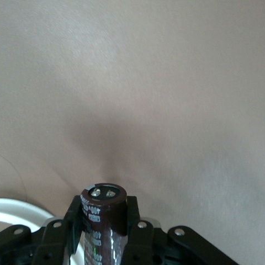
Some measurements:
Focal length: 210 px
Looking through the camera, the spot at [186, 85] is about 7 inches away.
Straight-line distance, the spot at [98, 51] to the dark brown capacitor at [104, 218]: 5 inches.
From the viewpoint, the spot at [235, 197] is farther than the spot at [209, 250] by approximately 4 inches.
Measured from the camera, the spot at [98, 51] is 7 inches away.
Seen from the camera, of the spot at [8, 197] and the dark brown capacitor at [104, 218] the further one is the spot at [8, 197].
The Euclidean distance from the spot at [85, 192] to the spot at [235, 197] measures 5 inches.
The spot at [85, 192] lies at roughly 5 inches from the camera.
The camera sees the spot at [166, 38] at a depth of 7 inches.
